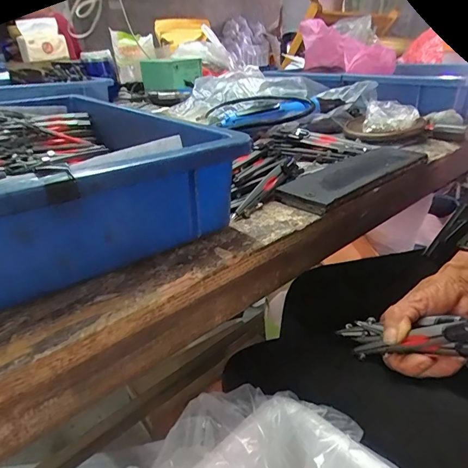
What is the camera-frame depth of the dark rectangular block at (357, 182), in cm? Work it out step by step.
Opposite edges: (275, 198), (426, 155)
Physical size across the view: about 17.0 cm
Apparent size = sqrt((426 - 275)^2 + (198 - 155)^2) = 157 px
Focal length: about 380 px
Depth = focal length * physical size / apparent size = 380 * 17.0 / 157 = 41.1 cm
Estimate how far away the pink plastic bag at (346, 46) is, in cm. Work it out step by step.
Opposite edges: (303, 44), (395, 51)
Physical size across the view: about 19.8 cm
Apparent size = sqrt((395 - 303)^2 + (51 - 44)^2) = 92 px
Depth = focal length * physical size / apparent size = 380 * 19.8 / 92 = 81.8 cm
